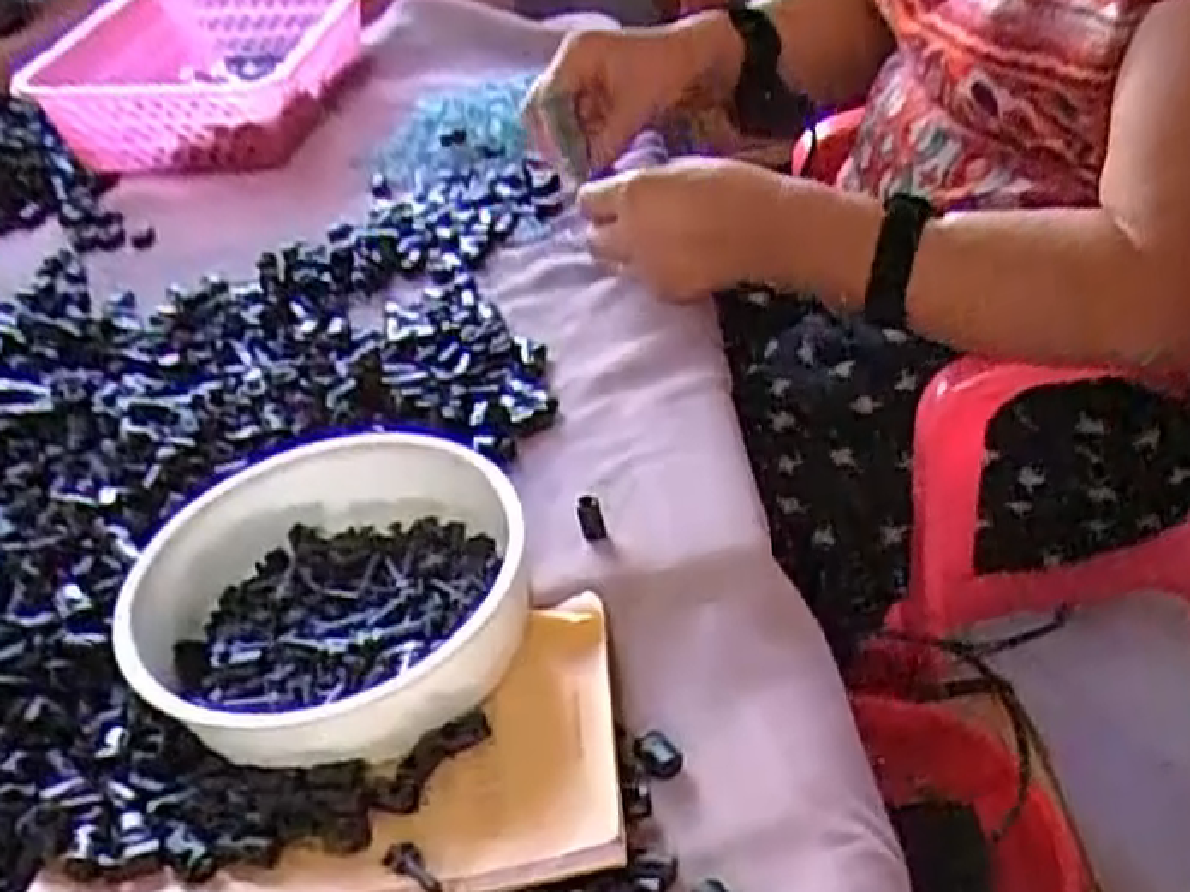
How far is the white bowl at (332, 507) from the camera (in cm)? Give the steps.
Opposite edges: (116, 599), (530, 599)
Real size: about 17.3 cm
Size in pixels = 530 - 116 = 414 px
Focal length: about 1260 px
Distance from the camera = focal length * real size / size in pixels = 1260 * 17.3 / 414 = 52.7 cm
